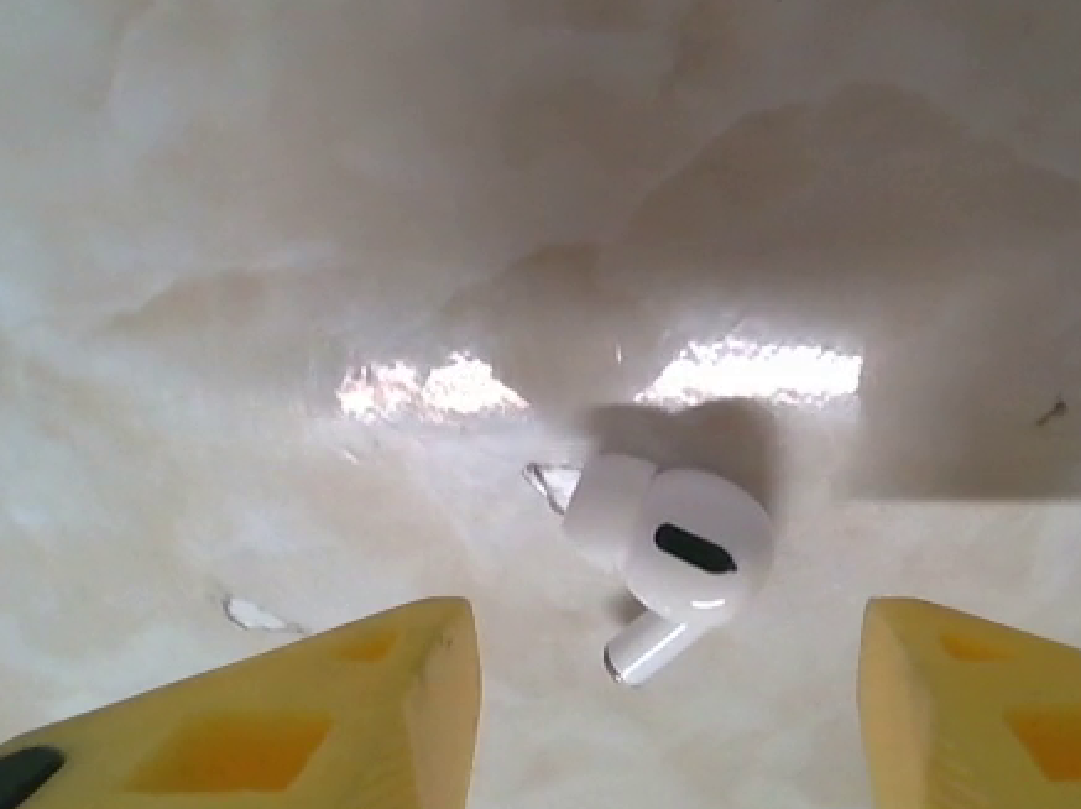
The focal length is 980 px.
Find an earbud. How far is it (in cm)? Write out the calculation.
Position in the image: (681, 533)
Edges: (616, 571), (770, 526)
Apparent size = √((770 - 616)² + (571 - 526)²) = 160 px
Physical size ≈ 1.7 cm
Distance from the camera = focal length · physical size / apparent size = 980 · 1.7 / 160 = 10.4 cm
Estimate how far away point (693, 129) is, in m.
0.091
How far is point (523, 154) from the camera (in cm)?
9.4
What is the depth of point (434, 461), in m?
0.112
